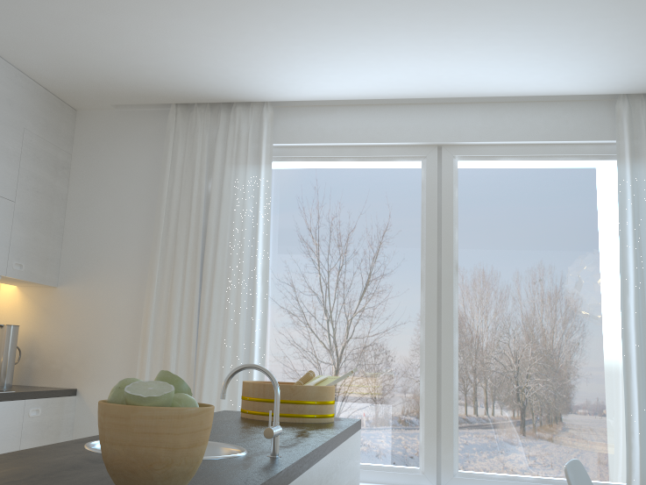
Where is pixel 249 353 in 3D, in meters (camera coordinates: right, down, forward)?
(-0.42, 0.63, 4.46)

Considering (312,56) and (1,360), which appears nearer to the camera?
(312,56)

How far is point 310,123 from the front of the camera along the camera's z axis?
4686 millimetres

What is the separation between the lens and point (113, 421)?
1.30 meters

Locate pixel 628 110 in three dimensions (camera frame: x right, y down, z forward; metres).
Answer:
(1.69, -0.74, 4.37)

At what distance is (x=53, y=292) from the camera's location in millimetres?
4756

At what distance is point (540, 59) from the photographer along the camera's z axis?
3891 millimetres

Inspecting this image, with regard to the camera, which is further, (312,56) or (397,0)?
(312,56)

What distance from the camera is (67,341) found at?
4695 millimetres

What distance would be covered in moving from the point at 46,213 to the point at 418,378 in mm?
2393

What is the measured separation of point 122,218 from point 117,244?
161mm

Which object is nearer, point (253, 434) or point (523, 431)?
point (253, 434)

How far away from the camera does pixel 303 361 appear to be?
4568 millimetres

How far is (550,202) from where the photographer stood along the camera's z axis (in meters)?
4.51

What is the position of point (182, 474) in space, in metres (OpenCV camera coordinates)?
(-0.24, 0.39, 1.32)

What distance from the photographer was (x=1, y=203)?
4.10 metres

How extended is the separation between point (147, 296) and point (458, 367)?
1.84 metres

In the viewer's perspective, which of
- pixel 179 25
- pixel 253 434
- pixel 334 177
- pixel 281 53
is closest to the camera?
pixel 253 434

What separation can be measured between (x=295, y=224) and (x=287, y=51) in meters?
1.20

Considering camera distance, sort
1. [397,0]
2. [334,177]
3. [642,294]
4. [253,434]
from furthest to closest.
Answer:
[334,177], [642,294], [397,0], [253,434]

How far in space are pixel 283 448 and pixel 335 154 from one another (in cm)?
283

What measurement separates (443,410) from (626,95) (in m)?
2.02

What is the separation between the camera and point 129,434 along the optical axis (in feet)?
4.23
